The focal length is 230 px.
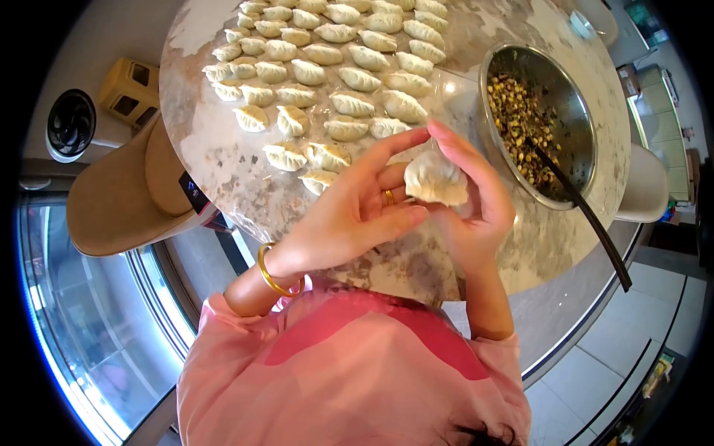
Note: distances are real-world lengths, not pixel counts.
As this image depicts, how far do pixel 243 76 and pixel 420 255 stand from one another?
0.390m

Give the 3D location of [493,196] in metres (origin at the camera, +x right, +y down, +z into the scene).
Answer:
(0.094, -0.014, 0.150)

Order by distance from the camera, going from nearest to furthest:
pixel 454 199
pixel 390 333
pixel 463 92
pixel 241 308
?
1. pixel 454 199
2. pixel 390 333
3. pixel 241 308
4. pixel 463 92

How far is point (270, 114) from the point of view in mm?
291

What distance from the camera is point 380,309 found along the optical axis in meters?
0.274

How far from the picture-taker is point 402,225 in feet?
0.517

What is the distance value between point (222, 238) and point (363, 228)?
1.081 metres

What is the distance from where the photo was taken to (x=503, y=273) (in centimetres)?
31.1

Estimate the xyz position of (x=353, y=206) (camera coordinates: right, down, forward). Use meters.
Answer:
(-0.010, -0.007, 0.167)

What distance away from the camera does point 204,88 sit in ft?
0.912

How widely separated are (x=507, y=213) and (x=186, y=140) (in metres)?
0.456

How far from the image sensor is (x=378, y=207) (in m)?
0.196

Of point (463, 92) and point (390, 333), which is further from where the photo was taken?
point (463, 92)

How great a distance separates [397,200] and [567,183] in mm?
260

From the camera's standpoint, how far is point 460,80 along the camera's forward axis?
29.6cm

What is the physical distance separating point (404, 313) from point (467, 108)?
31.1 cm

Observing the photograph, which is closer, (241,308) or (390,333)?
(390,333)

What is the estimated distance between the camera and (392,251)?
0.306 m

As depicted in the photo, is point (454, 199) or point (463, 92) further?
point (463, 92)

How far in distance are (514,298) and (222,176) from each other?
1.517m

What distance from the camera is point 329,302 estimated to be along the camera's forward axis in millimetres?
272

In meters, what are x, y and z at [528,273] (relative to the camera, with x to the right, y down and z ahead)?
(0.280, 0.100, 0.314)

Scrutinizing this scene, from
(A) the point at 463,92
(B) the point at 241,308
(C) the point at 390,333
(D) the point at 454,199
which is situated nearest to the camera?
(D) the point at 454,199
